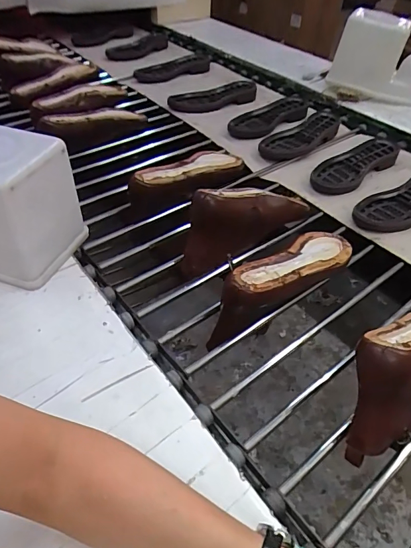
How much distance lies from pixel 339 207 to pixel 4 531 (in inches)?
28.29

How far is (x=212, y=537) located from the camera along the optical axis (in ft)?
0.924

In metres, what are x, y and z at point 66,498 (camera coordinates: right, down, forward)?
(-0.099, 0.160, 0.293)

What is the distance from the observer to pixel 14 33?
51.94 inches

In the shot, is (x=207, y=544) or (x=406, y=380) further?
(x=406, y=380)

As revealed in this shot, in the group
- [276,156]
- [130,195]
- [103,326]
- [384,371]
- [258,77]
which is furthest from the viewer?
[258,77]

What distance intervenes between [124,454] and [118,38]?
1681mm

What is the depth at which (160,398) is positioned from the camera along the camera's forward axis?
452 mm

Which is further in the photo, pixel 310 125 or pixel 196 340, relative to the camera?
pixel 310 125

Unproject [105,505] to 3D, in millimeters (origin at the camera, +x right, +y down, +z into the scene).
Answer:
(-70, 164, 291)

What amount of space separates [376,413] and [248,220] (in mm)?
340

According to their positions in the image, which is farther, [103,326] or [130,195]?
[130,195]

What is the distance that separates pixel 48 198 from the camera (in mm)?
525

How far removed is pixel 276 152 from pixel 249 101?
12.61 inches

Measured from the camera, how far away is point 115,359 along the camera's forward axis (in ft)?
1.590

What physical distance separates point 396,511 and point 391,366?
0.273m

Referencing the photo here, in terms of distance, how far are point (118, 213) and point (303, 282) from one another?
1.221 feet

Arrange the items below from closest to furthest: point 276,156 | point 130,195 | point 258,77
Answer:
1. point 130,195
2. point 276,156
3. point 258,77

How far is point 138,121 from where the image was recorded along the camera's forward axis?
97.1cm

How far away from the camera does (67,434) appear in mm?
315

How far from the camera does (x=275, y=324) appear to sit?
2.518 ft

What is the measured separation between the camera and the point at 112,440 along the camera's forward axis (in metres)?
0.326

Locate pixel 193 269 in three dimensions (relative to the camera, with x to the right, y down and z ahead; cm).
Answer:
(-2.0, -0.7, 66.2)
